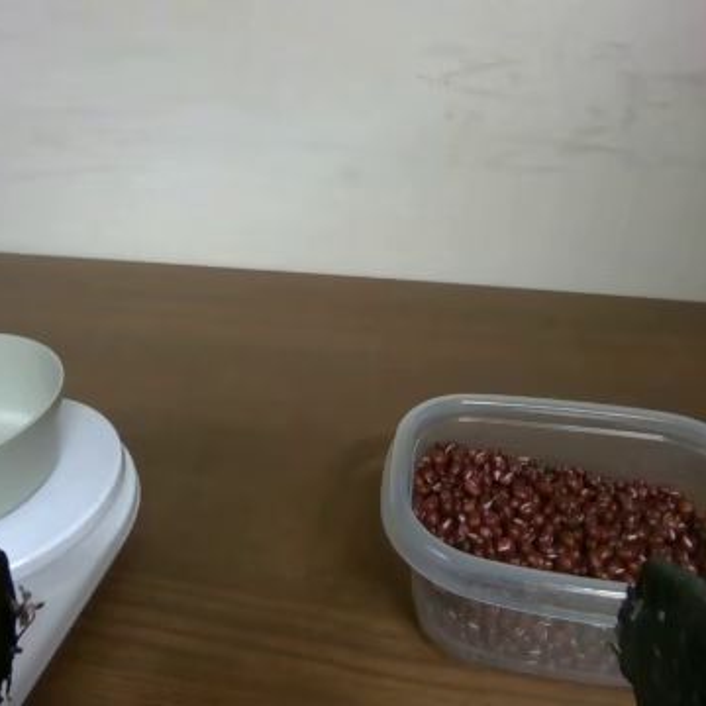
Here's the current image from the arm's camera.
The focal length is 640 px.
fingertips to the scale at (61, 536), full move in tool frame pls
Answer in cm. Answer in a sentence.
Shift 11.8 centimetres to the left, 11.8 centimetres down and 14.7 centimetres forward.
